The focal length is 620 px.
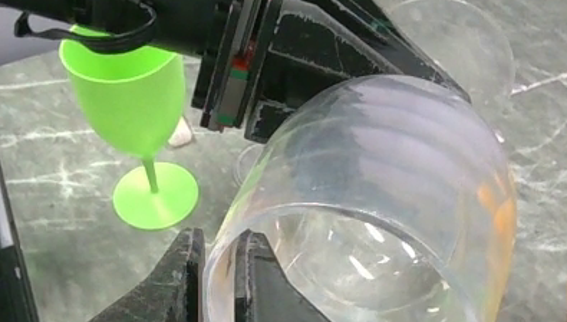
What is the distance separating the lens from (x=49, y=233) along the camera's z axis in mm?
515

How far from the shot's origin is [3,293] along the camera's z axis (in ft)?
1.527

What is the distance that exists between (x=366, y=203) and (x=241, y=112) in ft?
0.342

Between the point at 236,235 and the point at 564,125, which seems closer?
the point at 236,235

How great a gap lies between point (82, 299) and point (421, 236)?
390mm

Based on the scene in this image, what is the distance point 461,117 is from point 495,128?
17.17 inches

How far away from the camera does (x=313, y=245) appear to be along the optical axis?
0.180 meters

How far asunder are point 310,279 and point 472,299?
46mm

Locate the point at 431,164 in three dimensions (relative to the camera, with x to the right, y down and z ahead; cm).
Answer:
(3.9, 0.1, 16.6)

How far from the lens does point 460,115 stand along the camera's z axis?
0.631 feet

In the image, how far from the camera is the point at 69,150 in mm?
581

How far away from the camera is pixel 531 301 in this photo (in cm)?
48.0

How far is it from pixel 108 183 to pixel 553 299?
1.246ft

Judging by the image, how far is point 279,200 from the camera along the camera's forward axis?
0.149 meters

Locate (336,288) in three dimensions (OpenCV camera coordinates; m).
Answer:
(0.015, 0.036, 0.177)

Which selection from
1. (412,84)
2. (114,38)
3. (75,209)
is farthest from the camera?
(75,209)

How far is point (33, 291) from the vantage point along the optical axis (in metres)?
0.479

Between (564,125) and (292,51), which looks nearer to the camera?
(292,51)

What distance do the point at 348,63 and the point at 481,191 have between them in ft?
0.245

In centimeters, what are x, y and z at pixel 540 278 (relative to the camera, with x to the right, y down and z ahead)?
(19.9, 9.1, 49.4)

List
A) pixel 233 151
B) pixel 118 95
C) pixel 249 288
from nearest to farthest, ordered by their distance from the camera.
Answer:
pixel 249 288, pixel 118 95, pixel 233 151

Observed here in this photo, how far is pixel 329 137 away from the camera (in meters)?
0.169

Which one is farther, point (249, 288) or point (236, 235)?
point (236, 235)
